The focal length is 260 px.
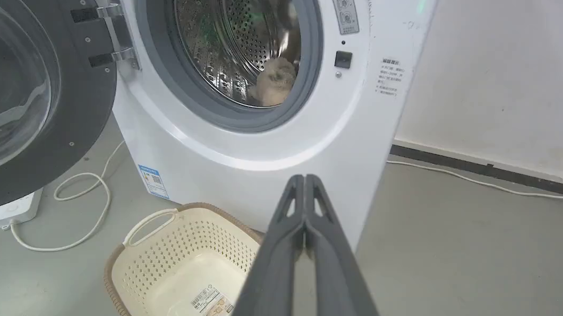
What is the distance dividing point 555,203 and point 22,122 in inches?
54.34

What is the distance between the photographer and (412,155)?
951 mm

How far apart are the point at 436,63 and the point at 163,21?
2.435 ft

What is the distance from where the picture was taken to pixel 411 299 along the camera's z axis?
561mm

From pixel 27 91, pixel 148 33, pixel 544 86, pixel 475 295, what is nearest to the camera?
pixel 27 91

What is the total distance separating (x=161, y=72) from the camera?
52.5 centimetres

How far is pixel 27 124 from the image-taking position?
399mm

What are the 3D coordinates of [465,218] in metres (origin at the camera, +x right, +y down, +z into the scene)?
(0.560, 0.184, 0.743)

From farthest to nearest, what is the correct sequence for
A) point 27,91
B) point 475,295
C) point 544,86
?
point 544,86
point 475,295
point 27,91

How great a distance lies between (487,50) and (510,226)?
523 mm

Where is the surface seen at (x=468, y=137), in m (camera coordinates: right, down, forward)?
(0.638, -0.072, 0.840)

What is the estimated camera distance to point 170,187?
2.373 ft

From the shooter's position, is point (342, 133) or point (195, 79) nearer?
point (342, 133)

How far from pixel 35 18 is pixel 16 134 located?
174mm

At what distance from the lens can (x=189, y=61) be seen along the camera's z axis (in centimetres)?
57.6

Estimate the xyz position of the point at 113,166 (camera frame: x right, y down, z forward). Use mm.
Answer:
(-597, 32, 952)

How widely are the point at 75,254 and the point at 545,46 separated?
1349 mm

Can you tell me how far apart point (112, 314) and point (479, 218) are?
994 millimetres

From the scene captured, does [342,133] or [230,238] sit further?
[230,238]

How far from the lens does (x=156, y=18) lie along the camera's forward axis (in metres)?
0.486

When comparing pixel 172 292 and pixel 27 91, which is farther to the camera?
pixel 172 292

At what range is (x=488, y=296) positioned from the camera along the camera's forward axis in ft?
1.822

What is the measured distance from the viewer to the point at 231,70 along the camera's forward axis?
0.828 metres
